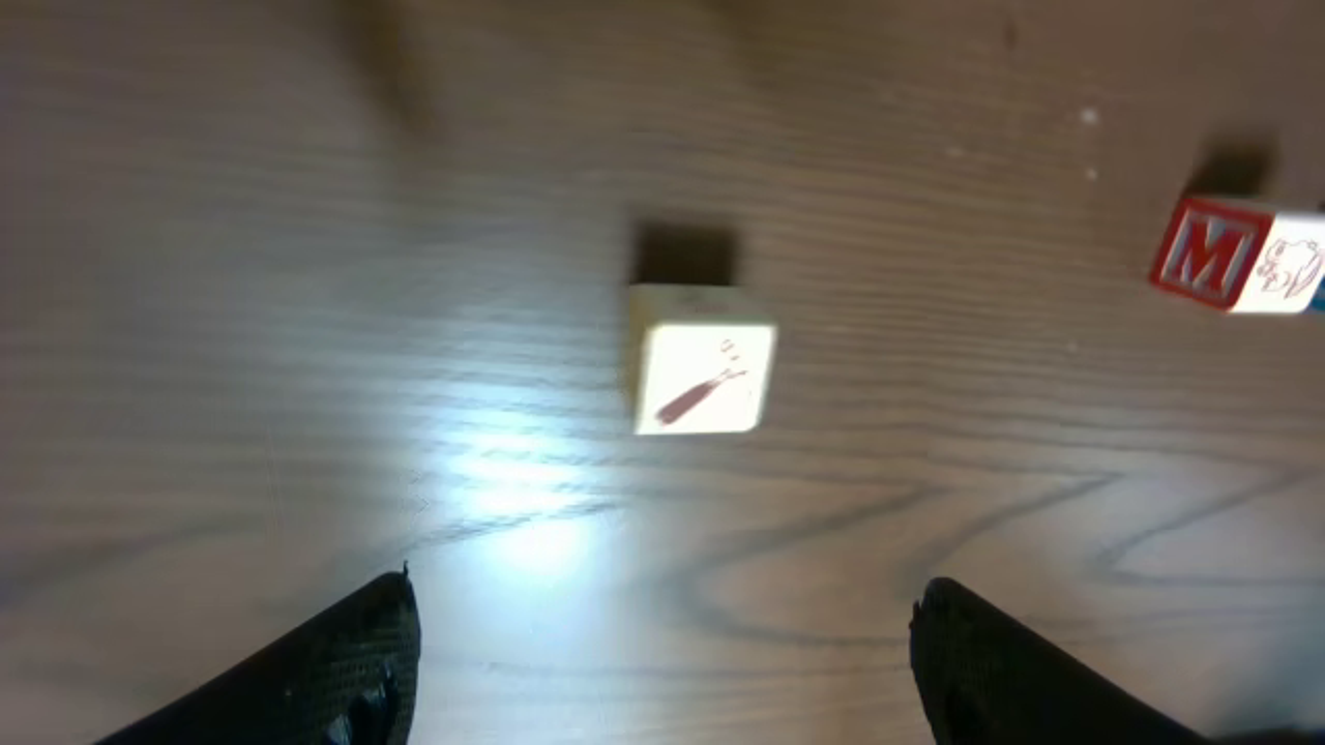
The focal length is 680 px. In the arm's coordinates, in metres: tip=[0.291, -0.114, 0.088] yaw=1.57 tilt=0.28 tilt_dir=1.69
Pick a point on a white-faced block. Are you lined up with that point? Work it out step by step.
White-faced block: at (700, 344)
Going straight down, the gripper lands at: (563, 351)
Error right in the image ≈ 0.029 m
Error up in the image ≈ 0.011 m
Image right, in the arm's axes = (cos(yaw), sin(yaw)) = (cos(1.57), sin(1.57)) = (0.001, 1.000)
Image up, in the arm's axes = (-sin(yaw), cos(yaw)) = (-1.000, 0.001)
Move = error right × image right + error up × image up = 0.029 × (0.001, 1.000) + 0.011 × (-1.000, 0.001) = (-0.011, 0.029) m
Target = tip + move = (0.291, -0.114) + (-0.011, 0.029) = (0.280, -0.085) m
Length of the move = √((-0.011)² + 0.029²) = 0.031 m
Lined up (within 0.02 m)? 0.031 ≥ 0.02, so no
